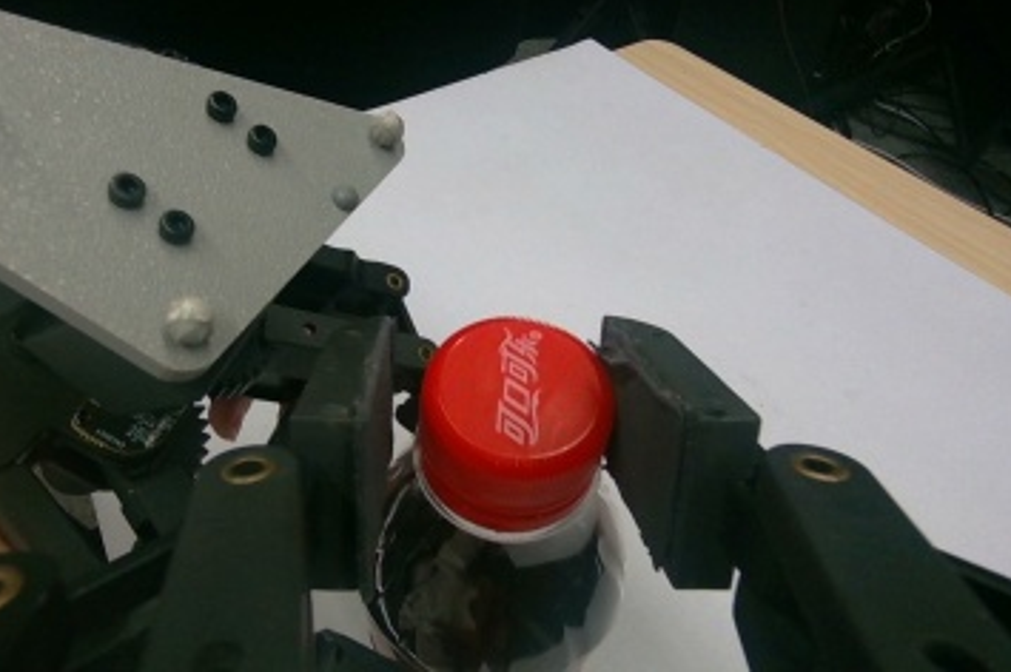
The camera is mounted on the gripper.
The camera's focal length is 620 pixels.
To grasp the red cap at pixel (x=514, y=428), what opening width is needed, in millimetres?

32 millimetres

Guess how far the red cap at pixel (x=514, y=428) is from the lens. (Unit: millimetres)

105 millimetres

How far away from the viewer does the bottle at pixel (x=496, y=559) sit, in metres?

0.120 metres

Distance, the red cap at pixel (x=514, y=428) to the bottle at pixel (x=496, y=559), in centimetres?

3.1 centimetres

